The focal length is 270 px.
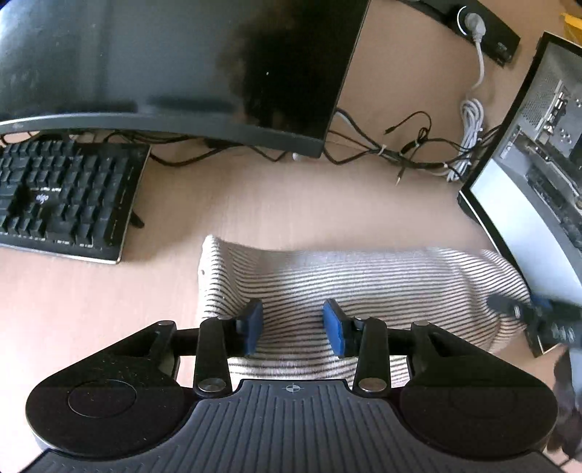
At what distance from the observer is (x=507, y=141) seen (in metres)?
0.367

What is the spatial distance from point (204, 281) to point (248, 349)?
61 millimetres

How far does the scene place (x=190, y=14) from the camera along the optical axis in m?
0.153

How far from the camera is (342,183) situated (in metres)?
0.392

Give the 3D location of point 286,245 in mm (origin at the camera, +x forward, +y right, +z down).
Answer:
(287, -3, 6)

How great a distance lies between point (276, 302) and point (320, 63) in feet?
0.619

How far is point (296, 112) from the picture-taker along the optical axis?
0.219 m

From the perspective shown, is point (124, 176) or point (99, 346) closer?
point (99, 346)

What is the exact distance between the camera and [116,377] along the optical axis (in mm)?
54

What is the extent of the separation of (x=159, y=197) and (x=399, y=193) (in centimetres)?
36.1

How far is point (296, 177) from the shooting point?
0.373m

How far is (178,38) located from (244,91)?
78mm

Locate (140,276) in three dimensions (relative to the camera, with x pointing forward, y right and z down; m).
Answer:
(0.217, -0.133, 0.033)

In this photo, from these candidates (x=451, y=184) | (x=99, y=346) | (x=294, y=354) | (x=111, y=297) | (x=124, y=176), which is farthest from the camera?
(x=451, y=184)

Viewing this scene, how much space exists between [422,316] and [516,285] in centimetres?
13.1

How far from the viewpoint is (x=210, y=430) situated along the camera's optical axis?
4.4cm

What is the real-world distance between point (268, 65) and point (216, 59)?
4.4 centimetres

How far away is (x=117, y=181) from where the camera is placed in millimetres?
223

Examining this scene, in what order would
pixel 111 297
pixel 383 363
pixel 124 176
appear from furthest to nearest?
1. pixel 124 176
2. pixel 111 297
3. pixel 383 363

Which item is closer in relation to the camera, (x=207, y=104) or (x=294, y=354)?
(x=294, y=354)

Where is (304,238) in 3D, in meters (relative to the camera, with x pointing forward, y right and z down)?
(0.299, 0.017, -0.001)

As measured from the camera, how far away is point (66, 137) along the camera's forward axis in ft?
0.741

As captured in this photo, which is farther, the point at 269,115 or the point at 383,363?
the point at 269,115
